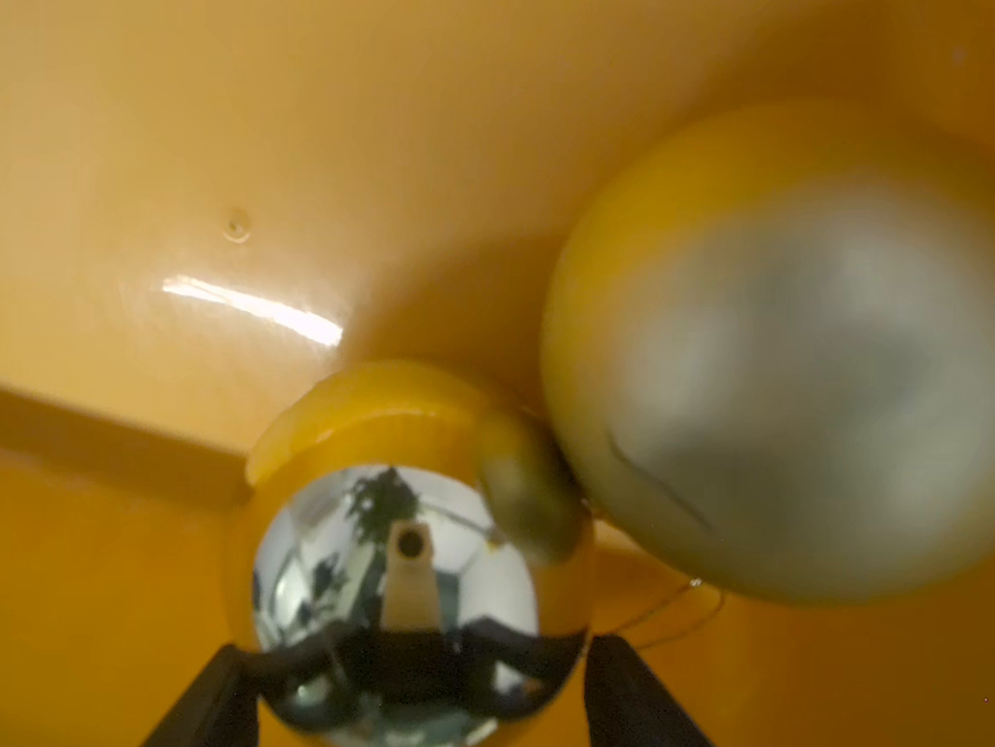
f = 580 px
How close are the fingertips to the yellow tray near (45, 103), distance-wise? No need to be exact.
117 mm.
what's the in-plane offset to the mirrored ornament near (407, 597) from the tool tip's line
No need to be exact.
2 mm to the left, then 28 mm up.
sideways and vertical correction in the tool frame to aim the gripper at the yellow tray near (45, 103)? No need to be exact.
71 mm to the left, then 76 mm up.
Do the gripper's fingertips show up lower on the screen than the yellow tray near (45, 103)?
Yes.
